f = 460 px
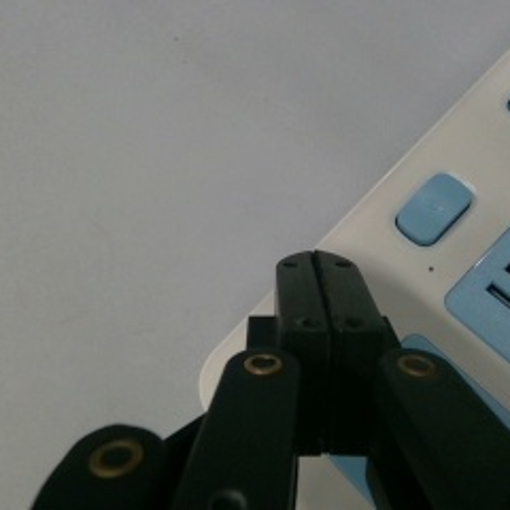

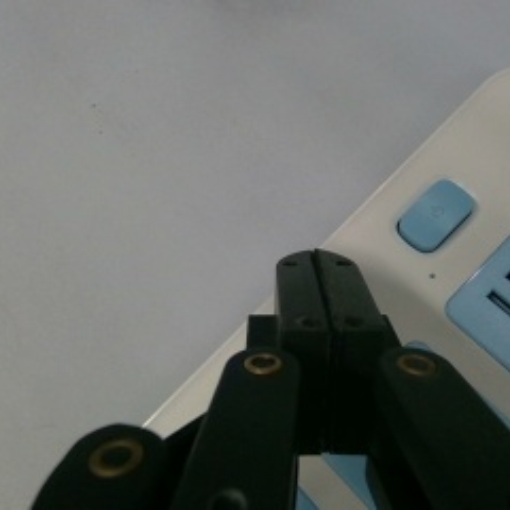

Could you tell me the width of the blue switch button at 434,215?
12 mm.
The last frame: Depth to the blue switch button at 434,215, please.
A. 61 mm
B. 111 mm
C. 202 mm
B. 111 mm
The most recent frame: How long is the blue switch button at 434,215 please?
18 mm.
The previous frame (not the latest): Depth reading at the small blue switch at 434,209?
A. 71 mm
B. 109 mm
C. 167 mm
B. 109 mm
